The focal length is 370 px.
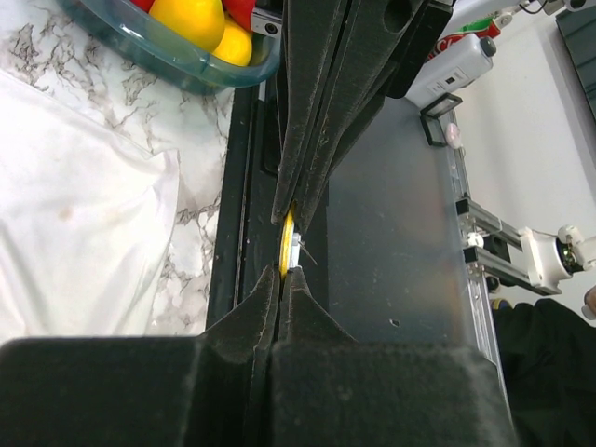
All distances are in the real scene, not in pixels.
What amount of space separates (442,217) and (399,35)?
0.68m

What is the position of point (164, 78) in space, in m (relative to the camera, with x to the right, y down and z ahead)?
(-0.152, -0.167, 0.405)

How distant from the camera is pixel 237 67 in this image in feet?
1.20

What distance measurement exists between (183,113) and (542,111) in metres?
2.29

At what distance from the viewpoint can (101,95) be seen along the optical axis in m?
0.35

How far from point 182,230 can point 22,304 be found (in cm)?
14.4

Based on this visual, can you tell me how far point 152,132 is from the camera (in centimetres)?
37.5

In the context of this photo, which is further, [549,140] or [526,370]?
[549,140]

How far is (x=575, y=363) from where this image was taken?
0.89 meters

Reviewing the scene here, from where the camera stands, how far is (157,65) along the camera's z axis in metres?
0.40

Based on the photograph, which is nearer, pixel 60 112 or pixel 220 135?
pixel 60 112

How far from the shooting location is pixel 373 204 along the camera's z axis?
1.940ft

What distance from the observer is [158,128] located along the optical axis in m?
0.38

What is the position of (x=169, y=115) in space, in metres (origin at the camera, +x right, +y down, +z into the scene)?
(-0.142, -0.122, 0.396)

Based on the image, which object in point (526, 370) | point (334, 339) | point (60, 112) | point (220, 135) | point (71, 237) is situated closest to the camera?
point (334, 339)

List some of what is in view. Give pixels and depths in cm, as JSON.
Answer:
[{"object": "brooch", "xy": [285, 247], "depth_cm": 14.0}]

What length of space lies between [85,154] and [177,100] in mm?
126

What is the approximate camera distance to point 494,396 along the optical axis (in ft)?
0.10
